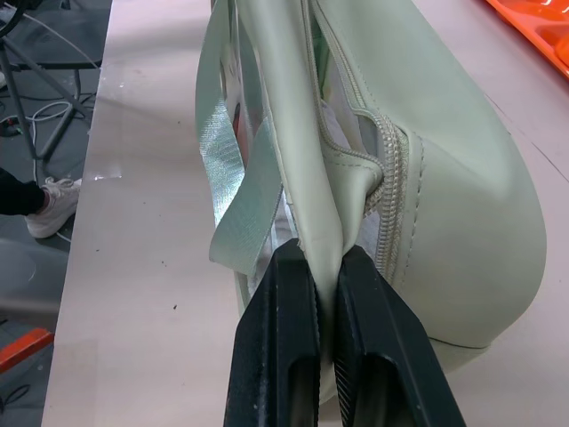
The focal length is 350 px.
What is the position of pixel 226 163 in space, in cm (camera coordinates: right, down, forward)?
(-3.3, -3.0, 21.3)

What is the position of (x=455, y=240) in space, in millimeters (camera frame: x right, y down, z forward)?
(48, 8, 96)

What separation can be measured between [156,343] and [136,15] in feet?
1.437

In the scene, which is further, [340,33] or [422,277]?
[340,33]

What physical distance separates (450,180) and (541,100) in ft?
1.204

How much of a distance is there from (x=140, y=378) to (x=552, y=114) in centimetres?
42.8

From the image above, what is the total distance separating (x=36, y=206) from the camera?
1.046 metres

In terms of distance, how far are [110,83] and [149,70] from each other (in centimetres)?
4.3

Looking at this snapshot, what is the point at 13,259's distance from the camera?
0.385 meters

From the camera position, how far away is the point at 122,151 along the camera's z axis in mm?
305

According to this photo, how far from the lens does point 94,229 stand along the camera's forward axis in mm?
255

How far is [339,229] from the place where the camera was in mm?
76

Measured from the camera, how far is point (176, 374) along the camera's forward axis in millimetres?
200

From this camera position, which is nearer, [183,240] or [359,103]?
[359,103]

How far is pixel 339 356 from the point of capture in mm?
71

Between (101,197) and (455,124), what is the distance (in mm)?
253

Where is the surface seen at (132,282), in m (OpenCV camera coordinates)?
(-0.100, 0.046, 0.233)

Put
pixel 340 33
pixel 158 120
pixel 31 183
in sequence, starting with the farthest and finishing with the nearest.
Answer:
pixel 31 183
pixel 158 120
pixel 340 33

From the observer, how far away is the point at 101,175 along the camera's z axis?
28.7 centimetres

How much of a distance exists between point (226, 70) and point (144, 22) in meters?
0.327

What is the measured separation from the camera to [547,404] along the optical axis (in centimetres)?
19.1

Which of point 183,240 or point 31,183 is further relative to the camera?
point 31,183

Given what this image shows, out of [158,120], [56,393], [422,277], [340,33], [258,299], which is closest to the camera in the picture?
[258,299]
